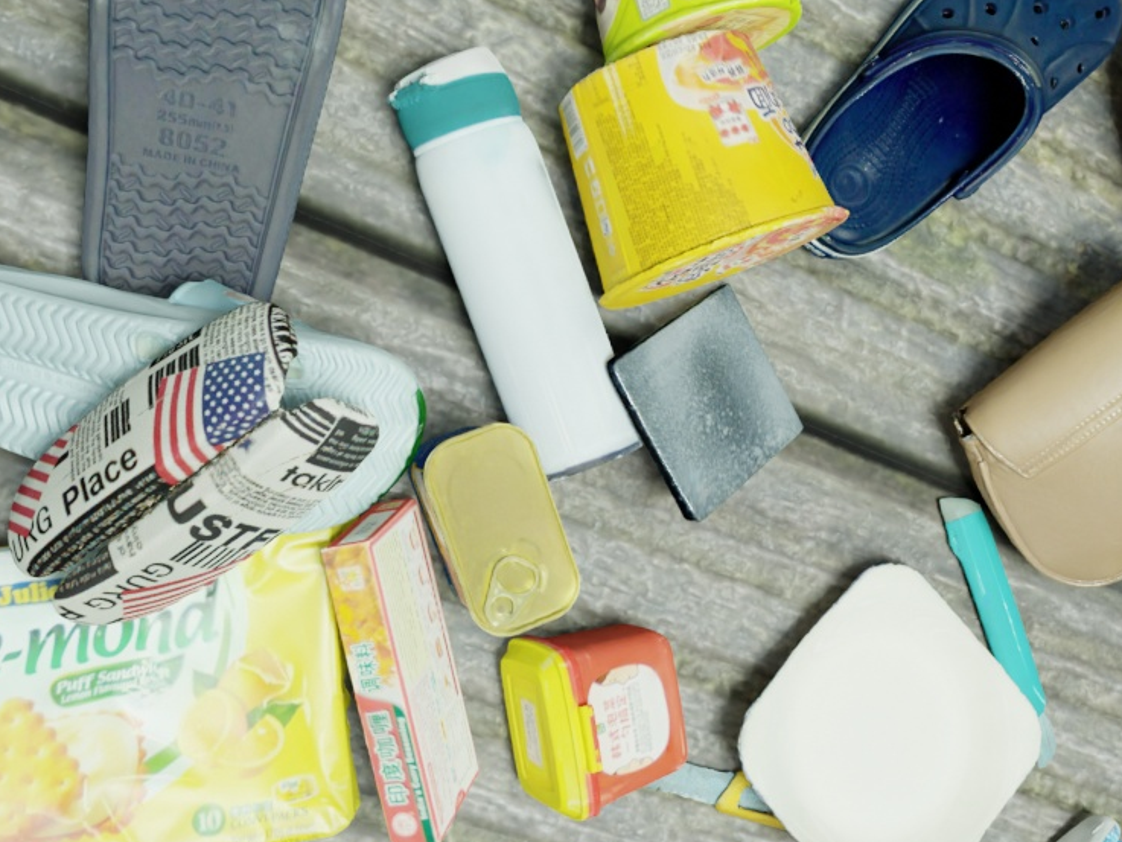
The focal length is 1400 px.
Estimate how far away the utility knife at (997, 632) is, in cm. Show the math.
Edges: (954, 497), (1053, 755)
Actual size across the line of sight ~ 17.0 cm
Apparent size = sqrt((1053 - 954)**2 + (755 - 497)**2) = 276 px
Distance = focal length * actual size / apparent size = 1400 * 17.0 / 276 = 86.2 cm
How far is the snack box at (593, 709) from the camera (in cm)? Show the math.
Edges: (590, 628), (590, 817)
Actual size across the line of sight ~ 10.0 cm
Apparent size = 817 - 628 = 189 px
Distance = focal length * actual size / apparent size = 1400 * 10.0 / 189 = 74.1 cm
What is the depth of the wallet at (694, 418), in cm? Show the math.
Edges: (665, 324), (750, 479)
Actual size across the line of sight ~ 9.7 cm
Apparent size = sqrt((750 - 665)**2 + (479 - 324)**2) = 177 px
Distance = focal length * actual size / apparent size = 1400 * 9.7 / 177 = 76.7 cm
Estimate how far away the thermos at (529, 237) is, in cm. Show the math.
Edges: (438, 58), (592, 466)
Actual size across the line of sight ~ 22.9 cm
Apparent size = sqrt((592 - 438)**2 + (466 - 58)**2) = 436 px
Distance = focal length * actual size / apparent size = 1400 * 22.9 / 436 = 73.5 cm
